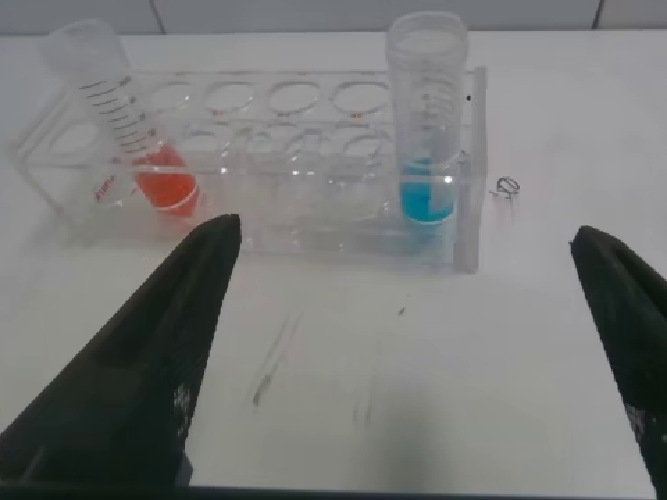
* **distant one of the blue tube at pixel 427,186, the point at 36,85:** The point at 36,85.
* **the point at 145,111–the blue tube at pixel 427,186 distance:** 0.14 m.
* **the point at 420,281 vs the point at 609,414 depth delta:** 0.06 m.
